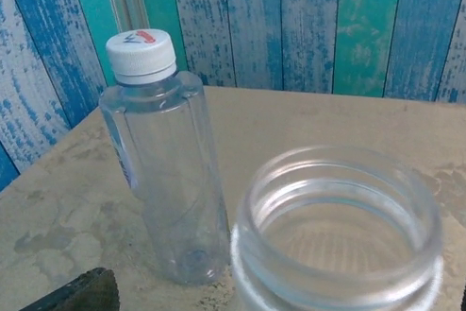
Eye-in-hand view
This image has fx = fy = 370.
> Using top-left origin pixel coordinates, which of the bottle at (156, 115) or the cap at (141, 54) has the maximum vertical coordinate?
the bottle
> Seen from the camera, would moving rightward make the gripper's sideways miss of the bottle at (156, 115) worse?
yes
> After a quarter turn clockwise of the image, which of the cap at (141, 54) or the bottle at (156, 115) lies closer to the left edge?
the bottle
